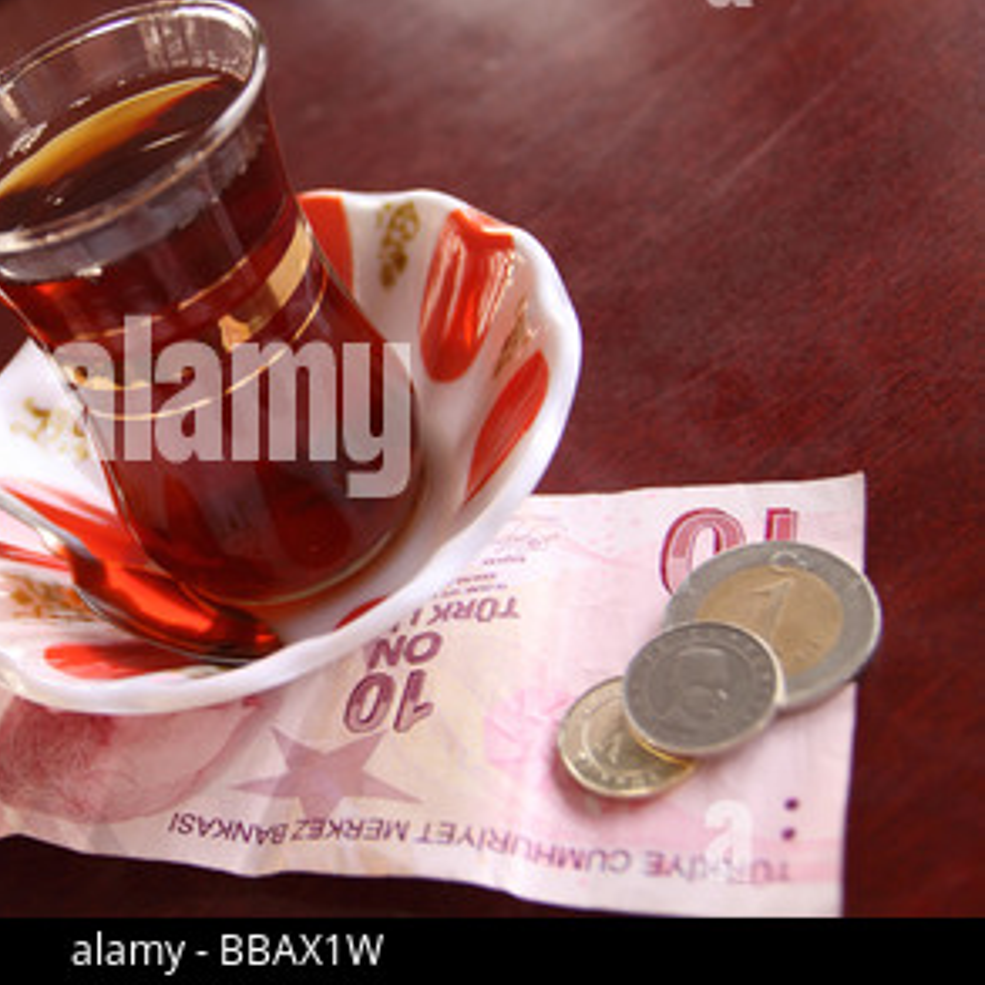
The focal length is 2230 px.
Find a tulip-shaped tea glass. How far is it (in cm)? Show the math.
Location: (179, 297)
Edge pixels: (45, 48), (341, 579)
Size in pixels = √((341 − 45)² + (579 − 48)²) = 608 px
Real size ≈ 8.3 cm
Depth = focal length × real size / size in pixels = 2230 × 8.3 / 608 = 30.4 cm
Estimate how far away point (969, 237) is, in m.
0.335
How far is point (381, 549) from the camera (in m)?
0.320
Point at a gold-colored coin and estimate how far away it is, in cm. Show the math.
Location: (788, 610)
Edge pixels: (694, 573), (875, 647)
Size in pixels = √((875 − 694)² + (647 − 573)²) = 196 px
Real size ≈ 2.6 cm
Depth = focal length × real size / size in pixels = 2230 × 2.6 / 196 = 29.6 cm
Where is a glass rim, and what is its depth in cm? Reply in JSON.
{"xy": [122, 196], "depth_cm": 27.4}
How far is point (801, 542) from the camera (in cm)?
30.2
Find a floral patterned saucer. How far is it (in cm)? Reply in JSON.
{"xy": [465, 428], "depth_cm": 32.5}
